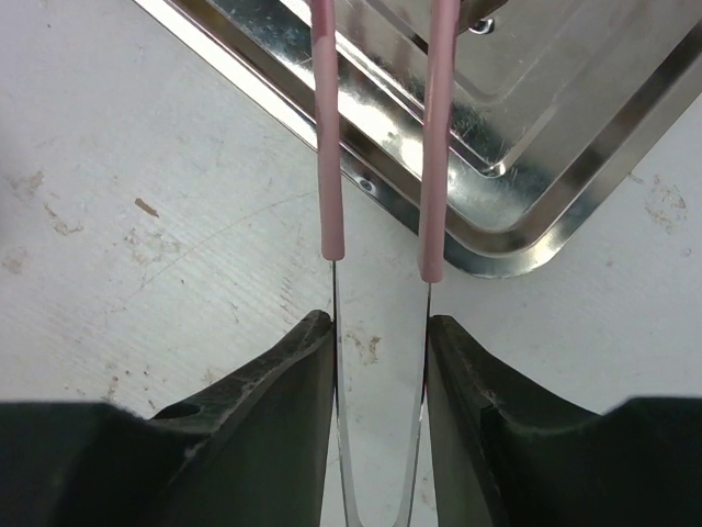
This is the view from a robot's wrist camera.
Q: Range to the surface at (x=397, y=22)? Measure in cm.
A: 20.7 centimeters
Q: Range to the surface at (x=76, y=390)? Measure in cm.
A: 25.3 centimeters
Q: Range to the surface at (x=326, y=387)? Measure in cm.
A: 12.8 centimeters
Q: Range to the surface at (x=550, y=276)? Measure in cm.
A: 22.7 centimeters
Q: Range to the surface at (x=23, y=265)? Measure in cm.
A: 23.9 centimeters
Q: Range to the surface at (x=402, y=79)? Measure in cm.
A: 21.2 centimeters
